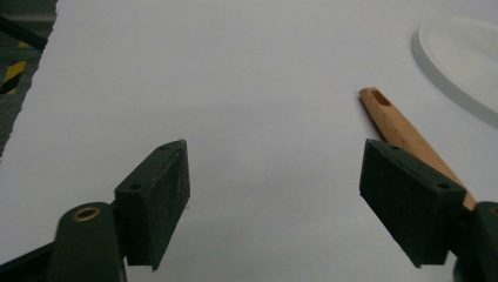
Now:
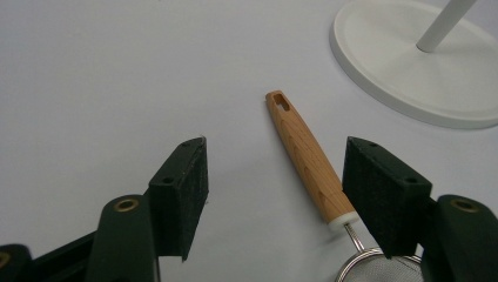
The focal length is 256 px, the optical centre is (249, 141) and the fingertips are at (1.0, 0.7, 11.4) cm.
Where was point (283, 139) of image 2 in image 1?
[385, 132]
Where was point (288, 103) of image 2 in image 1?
[387, 100]
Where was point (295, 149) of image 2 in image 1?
[403, 143]
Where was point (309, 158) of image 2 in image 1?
[420, 152]
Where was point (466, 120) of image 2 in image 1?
out of view
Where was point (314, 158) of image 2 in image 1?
[427, 152]
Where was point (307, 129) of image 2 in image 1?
[411, 125]
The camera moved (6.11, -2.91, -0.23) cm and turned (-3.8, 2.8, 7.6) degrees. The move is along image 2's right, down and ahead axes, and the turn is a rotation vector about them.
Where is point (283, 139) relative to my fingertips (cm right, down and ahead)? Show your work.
Match in image 1: (385, 132)
Lens distortion: small
Corrected for the turn = (385, 132) rotated by (3.8, -2.8, -7.6) degrees = (367, 99)
Shift in x = 367 - 283 = 84 px
Pixels from centre = 367 - 249 = 118 px
Depth = (focal length * move right - pixels from centre * move ahead) / shift = (256 * 6.11 - 118 * (-0.23)) / 84 = (1564.16 - (-27.14)) / 84 = 1591.3 / 84 = 18.9 cm
Right of the camera = (x - centre x) * depth / focal length = (283 - 249) * 18.9 / 256 = 2.5 cm
Down from the camera = (y - centre y) * depth / focal length = (139 - 141) * 18.9 / 256 = -0.1 cm
From the fingertips = (right, down, depth) - fingertips = (2.5, -0.1, 18.9) - (1.0, 0.7, 11.4) = (1.5, -0.8, 7.5) cm
Would the fingertips close on that exact spot? no
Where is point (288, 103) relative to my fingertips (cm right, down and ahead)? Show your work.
Match in image 1: (387, 100)
Lens distortion: small
Corrected for the turn = (387, 100) rotated by (3.8, -2.8, -7.6) degrees = (366, 67)
Shift in x = 366 - 288 = 78 px
Pixels from centre = 366 - 249 = 117 px
Depth = (focal length * move right - pixels from centre * move ahead) / shift = (256 * 6.11 - 117 * (-0.23)) / 78 = (1564.16 - (-26.91)) / 78 = 1591.07 / 78 = 20.4 cm
Right of the camera = (x - centre x) * depth / focal length = (288 - 249) * 20.4 / 256 = 3.1 cm
Down from the camera = (y - centre y) * depth / focal length = (103 - 141) * 20.4 / 256 = -3.0 cm
From the fingertips = (right, down, depth) - fingertips = (3.1, -3.0, 20.4) - (1.0, 0.7, 11.4) = (2.1, -3.7, 9.0) cm
Would the fingertips close on that exact spot? no
